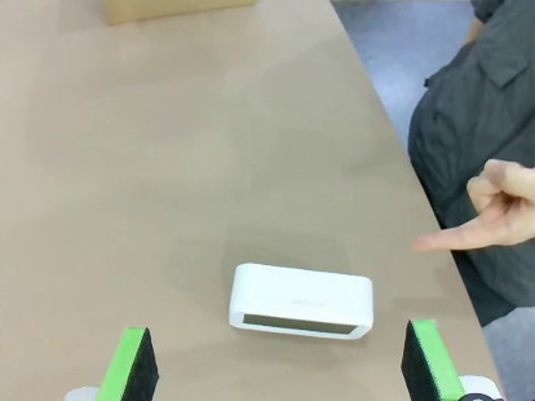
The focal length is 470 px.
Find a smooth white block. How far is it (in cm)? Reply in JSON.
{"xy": [300, 300], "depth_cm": 42.4}
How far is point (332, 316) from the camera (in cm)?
42.0
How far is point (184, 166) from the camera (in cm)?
56.5
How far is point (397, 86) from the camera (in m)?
1.90
